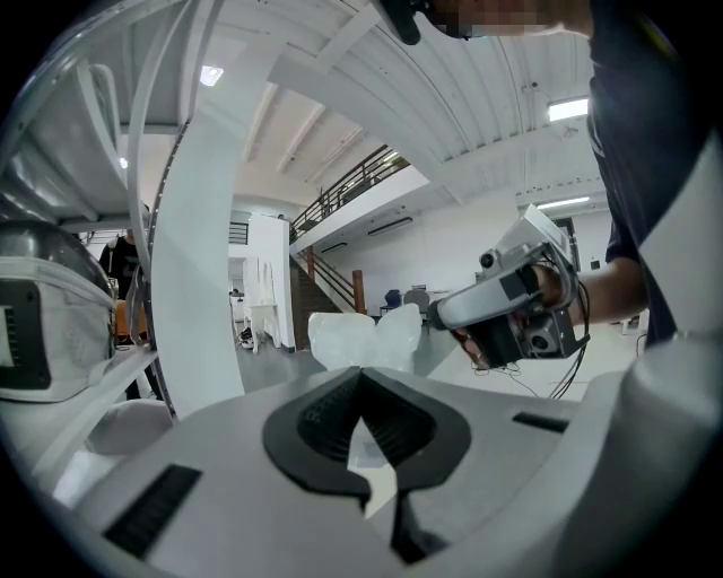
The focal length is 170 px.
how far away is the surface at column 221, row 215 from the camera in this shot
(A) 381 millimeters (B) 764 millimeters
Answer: A
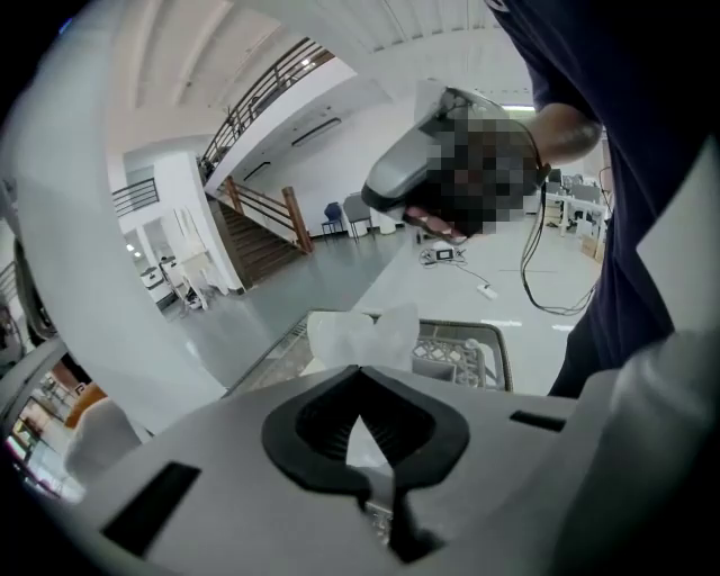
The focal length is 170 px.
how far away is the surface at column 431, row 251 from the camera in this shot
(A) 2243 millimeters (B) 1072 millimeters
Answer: A
